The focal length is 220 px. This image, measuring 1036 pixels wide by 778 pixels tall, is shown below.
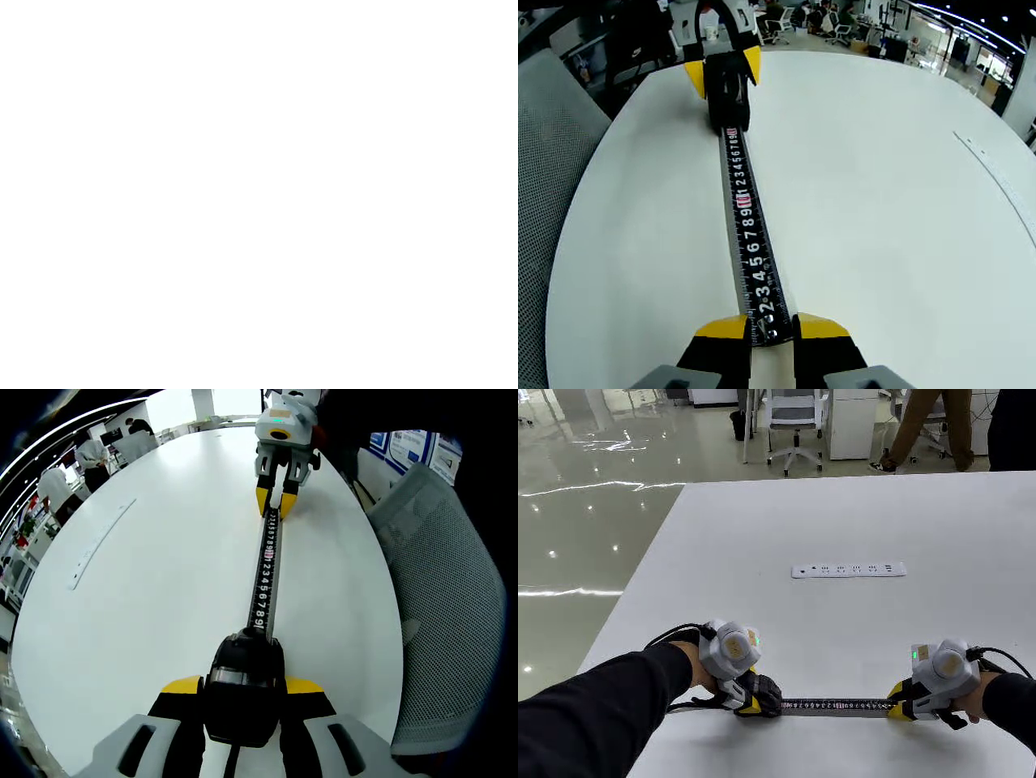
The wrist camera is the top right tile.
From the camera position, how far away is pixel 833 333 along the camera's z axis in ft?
0.258

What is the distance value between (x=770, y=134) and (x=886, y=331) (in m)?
0.217

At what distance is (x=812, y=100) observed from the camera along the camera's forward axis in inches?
12.18

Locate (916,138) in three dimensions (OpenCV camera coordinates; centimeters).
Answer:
(19.5, -8.1, 26.3)

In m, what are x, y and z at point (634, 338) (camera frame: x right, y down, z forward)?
(-0.094, 0.093, 0.102)

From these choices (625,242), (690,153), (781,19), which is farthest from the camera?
(781,19)

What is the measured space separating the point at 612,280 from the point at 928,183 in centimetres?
31.1

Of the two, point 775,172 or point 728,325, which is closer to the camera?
point 728,325

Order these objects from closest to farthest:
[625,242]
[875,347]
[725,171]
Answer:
[875,347] < [625,242] < [725,171]

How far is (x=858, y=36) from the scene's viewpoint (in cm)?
345.8

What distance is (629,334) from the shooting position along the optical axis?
0.337 ft

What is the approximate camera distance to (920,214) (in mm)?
176

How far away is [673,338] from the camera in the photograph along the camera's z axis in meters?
0.107

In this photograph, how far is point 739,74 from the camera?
8.15 inches

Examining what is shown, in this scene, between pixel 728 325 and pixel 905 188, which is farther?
pixel 905 188

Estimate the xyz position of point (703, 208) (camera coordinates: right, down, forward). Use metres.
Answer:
(-0.059, 0.011, 0.175)

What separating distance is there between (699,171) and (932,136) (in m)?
0.328

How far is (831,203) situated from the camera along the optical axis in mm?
181

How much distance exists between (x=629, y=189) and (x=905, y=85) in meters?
0.585

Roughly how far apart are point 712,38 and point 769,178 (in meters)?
1.135

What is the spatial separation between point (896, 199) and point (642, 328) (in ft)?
0.758

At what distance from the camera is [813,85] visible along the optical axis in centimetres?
35.1

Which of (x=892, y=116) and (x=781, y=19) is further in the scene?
(x=781, y=19)
